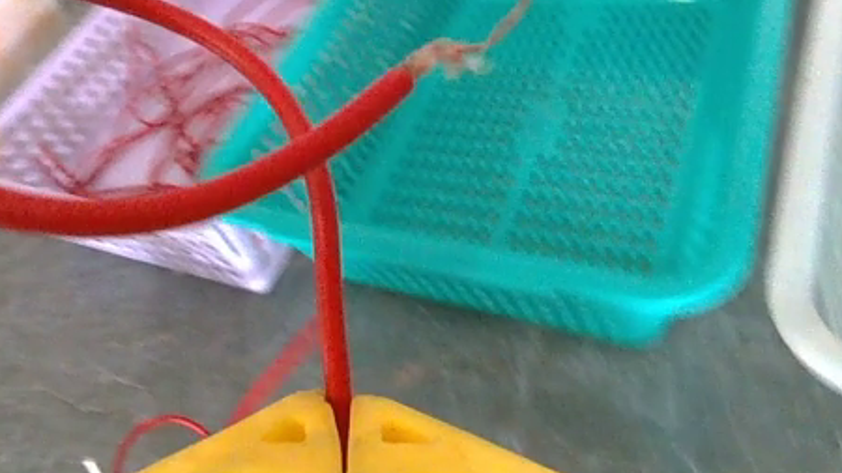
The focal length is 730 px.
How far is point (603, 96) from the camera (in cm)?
47.8
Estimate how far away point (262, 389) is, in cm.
41.2
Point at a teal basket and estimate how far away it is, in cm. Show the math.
Pixel: (573, 187)
Opposite edges: (305, 28), (777, 99)
Size in pixels = sqrt((777 - 305)**2 + (99 - 28)**2) = 477 px
Physical size ~ 25.8 cm
Depth = focal length * physical size / size in pixels = 730 * 25.8 / 477 = 39.5 cm
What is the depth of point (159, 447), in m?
0.407
